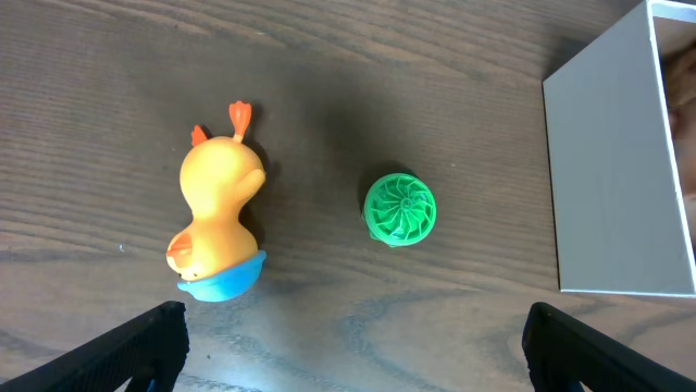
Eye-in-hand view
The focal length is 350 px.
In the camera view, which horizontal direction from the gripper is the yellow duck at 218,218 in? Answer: left
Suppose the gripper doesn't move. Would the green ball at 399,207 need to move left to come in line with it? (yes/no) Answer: Yes.
